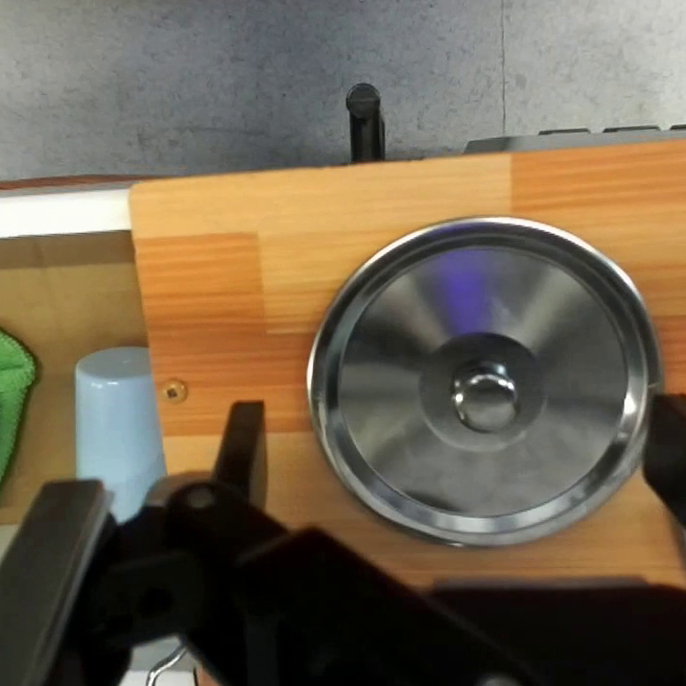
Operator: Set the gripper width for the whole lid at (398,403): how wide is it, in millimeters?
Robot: 97 millimeters.
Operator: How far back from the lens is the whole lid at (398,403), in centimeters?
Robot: 20 centimeters.
